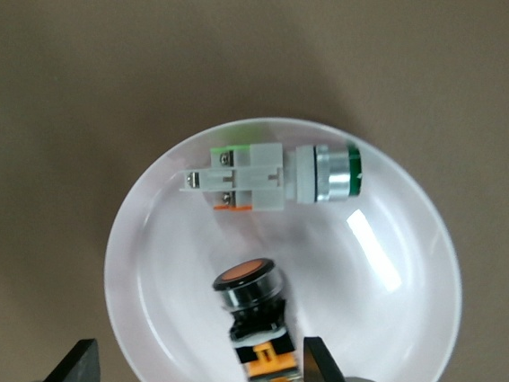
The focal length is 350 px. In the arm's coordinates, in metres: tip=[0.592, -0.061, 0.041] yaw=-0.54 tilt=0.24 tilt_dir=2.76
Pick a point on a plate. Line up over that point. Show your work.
Plate: pixel (368, 261)
Going straight down, the gripper lands at: (221, 307)
Gap right in the image ≈ 0.080 m
Gap up in the image ≈ 0.033 m
Image right, in the arm's axes = (cos(yaw), sin(yaw)) = (cos(-0.54), sin(-0.54)) = (0.858, -0.514)
Image up, in the arm's axes = (-sin(yaw), cos(yaw)) = (0.514, 0.858)
Move = gap right × image right + gap up × image up = 0.080 × (0.858, -0.514) + 0.033 × (0.514, 0.858) = (0.086, -0.013) m
Target = tip + move = (0.592, -0.061) + (0.086, -0.013) = (0.678, -0.074) m
Length of the move = √(0.086² + (-0.013)²) = 0.087 m
Already lined up (within 0.02 m)? 0.087 ≥ 0.02, so no
